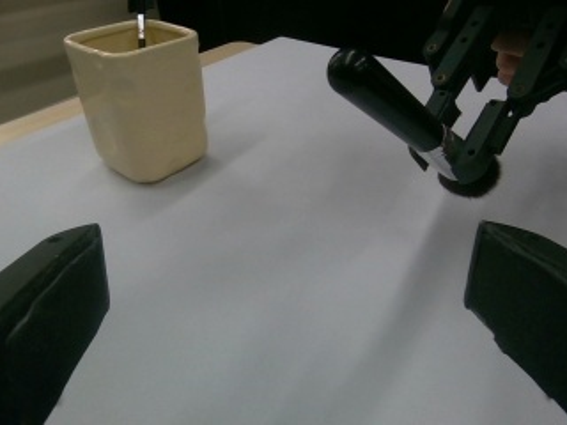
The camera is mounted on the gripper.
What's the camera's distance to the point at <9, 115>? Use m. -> 1.323 metres, roughly.
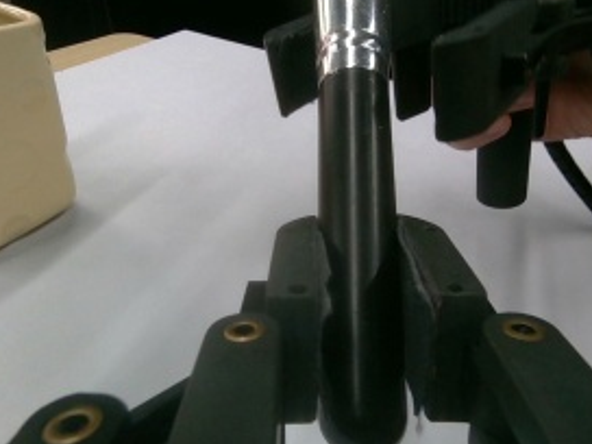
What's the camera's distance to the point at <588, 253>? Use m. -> 0.307 metres, roughly.
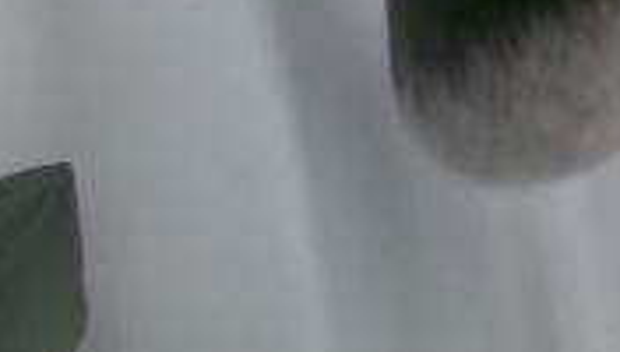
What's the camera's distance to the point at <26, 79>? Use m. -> 0.168 metres, roughly.
